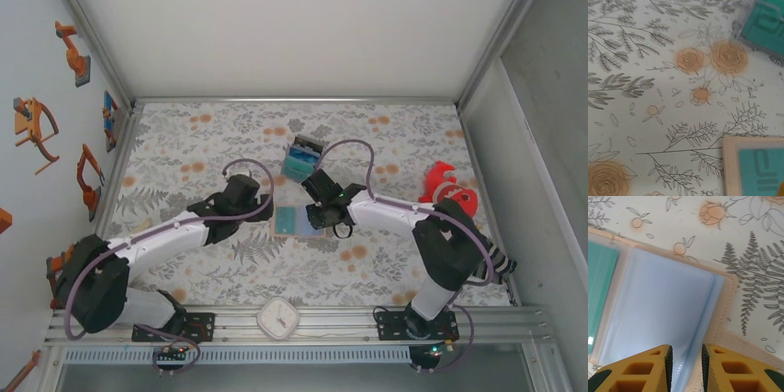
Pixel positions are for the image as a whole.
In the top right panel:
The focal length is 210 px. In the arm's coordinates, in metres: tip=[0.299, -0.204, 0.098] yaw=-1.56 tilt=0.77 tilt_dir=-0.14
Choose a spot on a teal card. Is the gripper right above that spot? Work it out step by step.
Teal card: pixel (765, 187)
Spot straight below the gripper: (659, 189)
Offset right in the picture ≈ 0.091 m
Offset up in the picture ≈ -0.001 m
Picture right, in the arm's axes = (cos(yaw), sin(yaw)) = (cos(-1.56), sin(-1.56)) = (0.011, -1.000)
Picture up, in the arm's axes = (-sin(yaw), cos(yaw)) = (1.000, 0.011)
Move = offset right × picture right + offset up × picture up = 0.091 × (0.011, -1.000) + (-0.001) × (1.000, 0.011) = (0.000, -0.091) m
Target = tip + move = (0.299, -0.204) + (0.000, -0.091) = (0.299, -0.295) m
Distance to move = √(0.000² + (-0.091)²) = 0.091 m
Lined up (within 0.02 m)? 0.091 ≥ 0.02, so no
